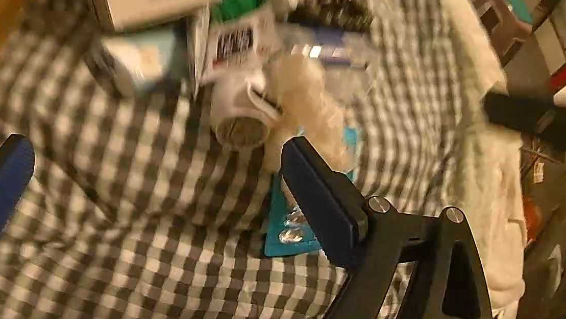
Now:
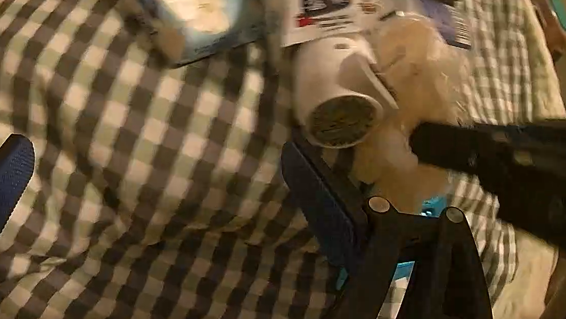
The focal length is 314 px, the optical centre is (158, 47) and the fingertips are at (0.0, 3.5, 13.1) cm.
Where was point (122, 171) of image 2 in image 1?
[97, 173]
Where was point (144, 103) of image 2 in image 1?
[108, 126]
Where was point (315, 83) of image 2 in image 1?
[220, 107]
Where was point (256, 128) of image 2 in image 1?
[185, 138]
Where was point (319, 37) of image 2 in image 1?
[226, 73]
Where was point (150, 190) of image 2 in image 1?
[117, 185]
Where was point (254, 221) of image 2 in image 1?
[194, 205]
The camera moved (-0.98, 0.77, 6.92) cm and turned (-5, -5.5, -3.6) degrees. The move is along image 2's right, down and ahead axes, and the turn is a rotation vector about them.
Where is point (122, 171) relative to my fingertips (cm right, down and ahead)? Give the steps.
Same point in image 1: (97, 173)
Lens distortion: too large to triangulate
Estimated depth ≈ 12.9 cm
Right of the camera ≈ -1.6 cm
Down from the camera ≈ 5.4 cm
From the fingertips = (right, down, depth) − fingertips = (-1.6, 5.4, 12.9) − (0.0, 3.5, 13.1) = (-1.6, 1.9, -0.2) cm
Between the fingers? no
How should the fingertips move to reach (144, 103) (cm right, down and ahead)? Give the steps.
Same point in image 1: (108, 126)
Lens distortion: small
Corrected for the turn = (108, 126) rotated by (5, 5.5, 3.6) degrees = (135, 94)
Disparity in x = 135 − 144 = -9 px, too small to triangulate
Estimated depth ≈ 13.8 cm
Right of the camera = (x − centre x) × depth ÷ focal length = (144 − 158) × 13.8 ÷ 314 = -0.6 cm
Down from the camera = (y − centre y) × depth ÷ focal length = (103 − 47) × 13.8 ÷ 314 = 2.5 cm
From the fingertips = (right, down, depth) − fingertips = (-0.6, 2.5, 13.8) − (0.0, 3.5, 13.1) = (-0.6, -1.0, 0.7) cm
Between the fingers? maybe
